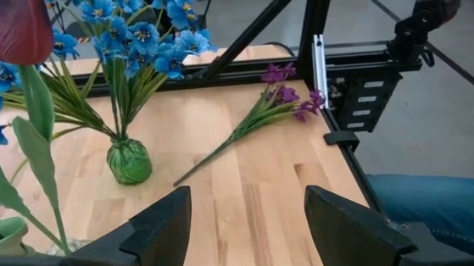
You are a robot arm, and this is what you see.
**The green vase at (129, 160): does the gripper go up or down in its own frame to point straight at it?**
Down

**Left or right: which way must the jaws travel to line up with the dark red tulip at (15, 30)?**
Left

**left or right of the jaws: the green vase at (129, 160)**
Left

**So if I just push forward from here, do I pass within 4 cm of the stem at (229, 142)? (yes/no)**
No

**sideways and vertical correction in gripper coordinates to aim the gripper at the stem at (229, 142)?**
Right 0.1 cm; down 9.5 cm

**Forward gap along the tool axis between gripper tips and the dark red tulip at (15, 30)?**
5.9 cm

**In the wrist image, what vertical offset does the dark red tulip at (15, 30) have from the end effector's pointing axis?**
Up 6.8 cm

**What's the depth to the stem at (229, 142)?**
50.5 cm

